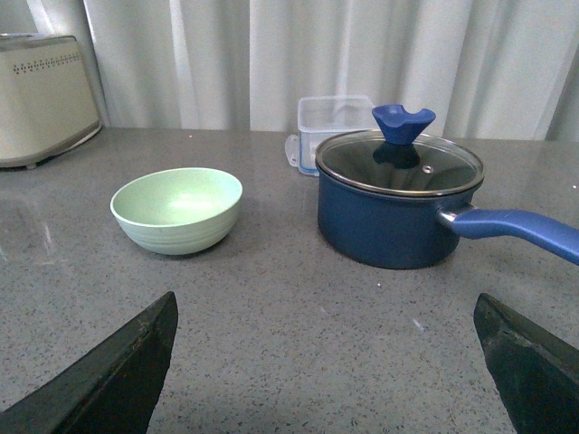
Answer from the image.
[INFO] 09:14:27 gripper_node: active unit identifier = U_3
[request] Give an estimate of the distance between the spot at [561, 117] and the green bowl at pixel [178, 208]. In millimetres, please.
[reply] approx. 744 millimeters
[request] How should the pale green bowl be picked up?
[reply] It should be grasped gently by its rim and lifted straight up.
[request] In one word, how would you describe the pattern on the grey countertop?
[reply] Speckled
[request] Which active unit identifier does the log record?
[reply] U_3
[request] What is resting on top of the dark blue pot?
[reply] A glass lid
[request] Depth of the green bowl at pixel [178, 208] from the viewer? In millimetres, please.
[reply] approx. 427 millimeters
